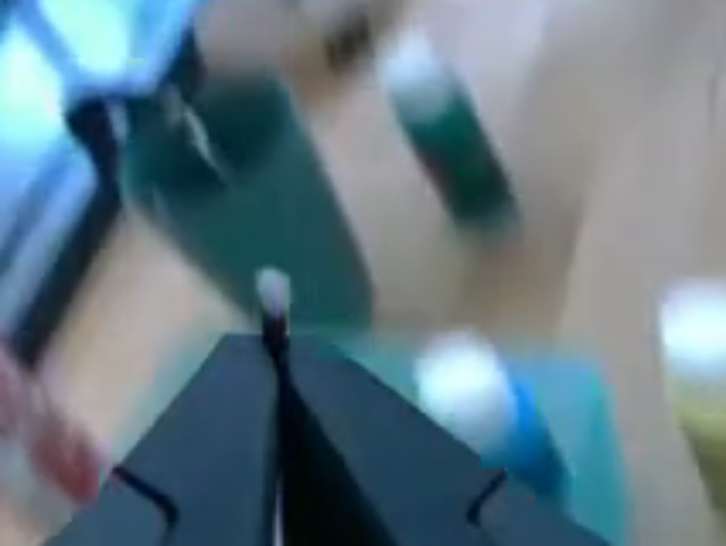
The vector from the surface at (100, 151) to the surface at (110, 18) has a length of 214.8cm.
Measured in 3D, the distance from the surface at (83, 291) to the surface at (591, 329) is 29.9cm.
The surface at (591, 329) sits 48.5cm from the camera.
